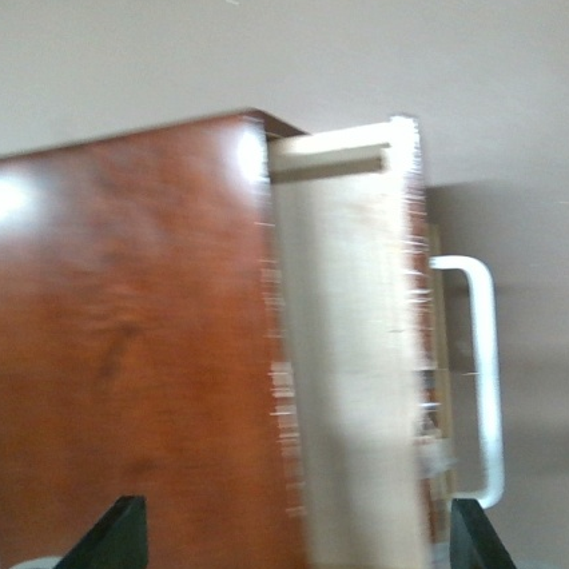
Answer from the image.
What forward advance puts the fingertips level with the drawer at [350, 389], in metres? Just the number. 0.189
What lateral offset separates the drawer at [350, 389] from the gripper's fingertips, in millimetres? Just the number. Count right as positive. 22
